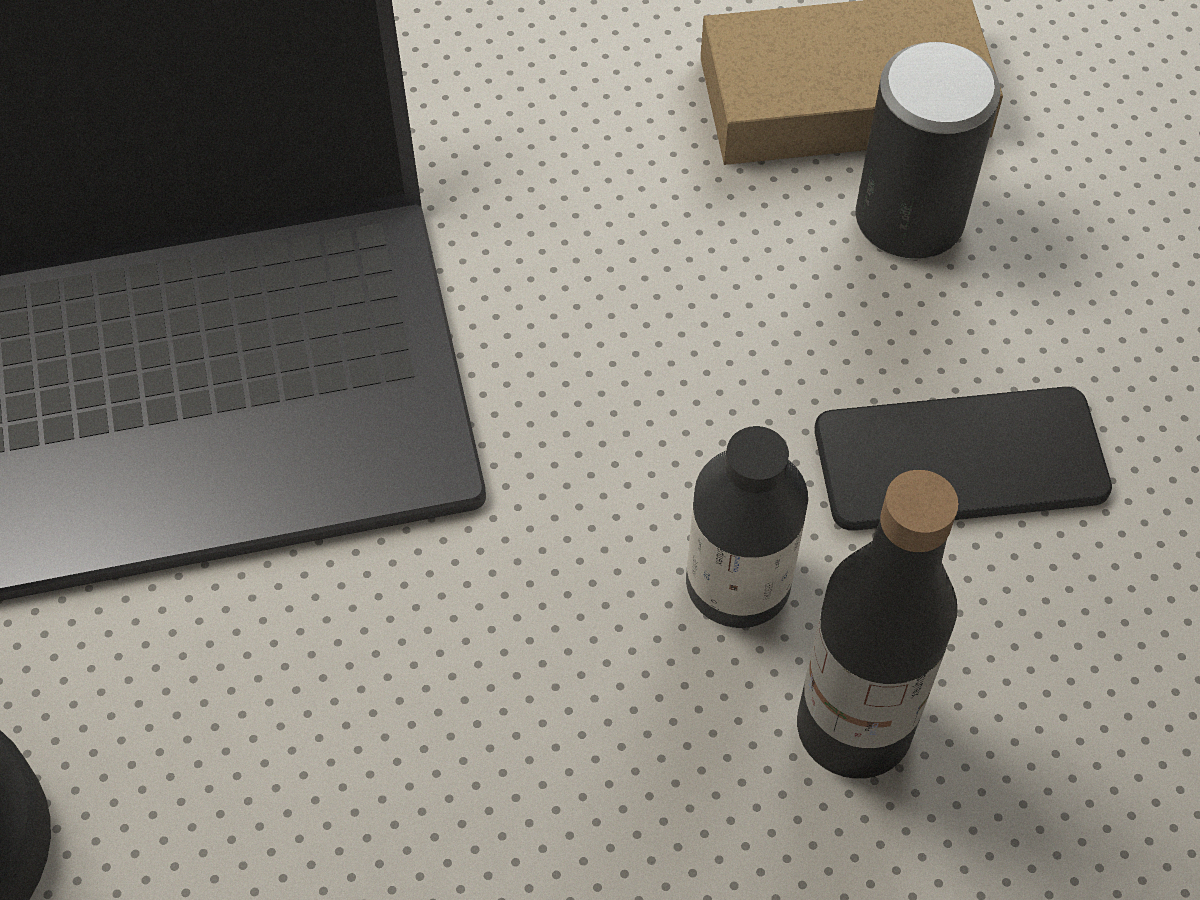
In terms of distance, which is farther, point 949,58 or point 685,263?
point 685,263

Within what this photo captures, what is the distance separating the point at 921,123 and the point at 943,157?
2.8cm

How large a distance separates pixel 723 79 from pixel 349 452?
12.89 inches

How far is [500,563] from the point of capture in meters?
1.05

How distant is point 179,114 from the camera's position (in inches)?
43.10

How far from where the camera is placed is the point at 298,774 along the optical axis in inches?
38.99

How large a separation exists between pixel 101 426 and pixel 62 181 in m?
0.14

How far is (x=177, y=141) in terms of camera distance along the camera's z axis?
1.10m

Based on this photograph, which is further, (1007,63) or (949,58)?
(1007,63)

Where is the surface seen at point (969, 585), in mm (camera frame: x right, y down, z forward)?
(198, 73, 1049)

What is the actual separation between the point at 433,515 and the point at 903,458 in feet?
0.85

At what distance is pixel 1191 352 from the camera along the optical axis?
1.13 m

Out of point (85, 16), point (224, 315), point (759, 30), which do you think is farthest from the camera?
point (759, 30)

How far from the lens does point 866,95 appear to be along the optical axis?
1.18 metres

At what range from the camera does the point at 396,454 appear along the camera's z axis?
1075mm

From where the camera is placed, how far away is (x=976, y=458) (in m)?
1.08

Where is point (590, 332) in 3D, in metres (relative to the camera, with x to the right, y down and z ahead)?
(-0.005, -0.068, 1.133)
